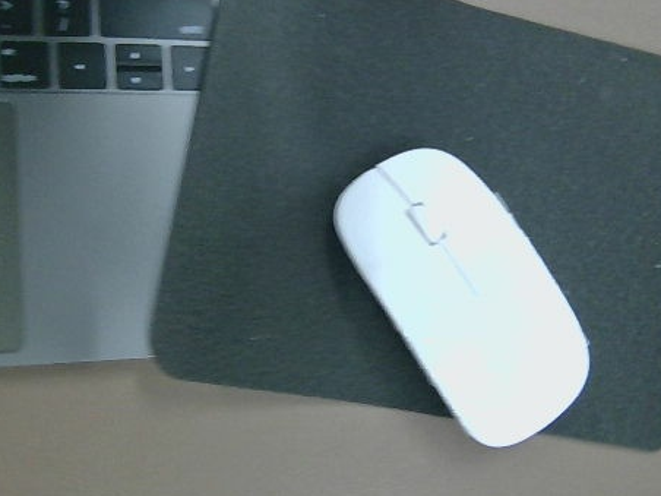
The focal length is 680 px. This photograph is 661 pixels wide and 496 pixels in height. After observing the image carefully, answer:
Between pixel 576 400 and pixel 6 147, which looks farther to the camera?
pixel 576 400

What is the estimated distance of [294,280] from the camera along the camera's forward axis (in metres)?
0.25

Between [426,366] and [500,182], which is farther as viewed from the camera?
[500,182]

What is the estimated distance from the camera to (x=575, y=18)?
0.914ft

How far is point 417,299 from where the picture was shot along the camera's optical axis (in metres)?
0.24

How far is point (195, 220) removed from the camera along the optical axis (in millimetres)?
240

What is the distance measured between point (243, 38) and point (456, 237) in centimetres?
10.7

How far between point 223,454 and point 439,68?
0.17 meters

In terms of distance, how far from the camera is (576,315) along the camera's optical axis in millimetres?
271

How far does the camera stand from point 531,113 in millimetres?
271

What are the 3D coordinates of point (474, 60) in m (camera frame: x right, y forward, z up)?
(0.058, 0.268, 0.075)

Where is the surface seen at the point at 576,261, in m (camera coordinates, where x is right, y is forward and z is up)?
(0.098, 0.272, -0.005)

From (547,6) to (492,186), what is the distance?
80 mm

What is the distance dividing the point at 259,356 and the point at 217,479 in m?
0.05

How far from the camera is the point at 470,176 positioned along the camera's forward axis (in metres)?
0.25

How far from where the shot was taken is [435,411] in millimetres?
260

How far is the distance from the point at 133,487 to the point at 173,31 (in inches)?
6.44

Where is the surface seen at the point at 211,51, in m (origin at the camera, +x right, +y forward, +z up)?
(-0.044, 0.245, 0.072)

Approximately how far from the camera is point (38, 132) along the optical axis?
0.23 m

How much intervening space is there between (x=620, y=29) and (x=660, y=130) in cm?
4.5

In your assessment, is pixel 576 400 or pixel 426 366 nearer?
pixel 426 366
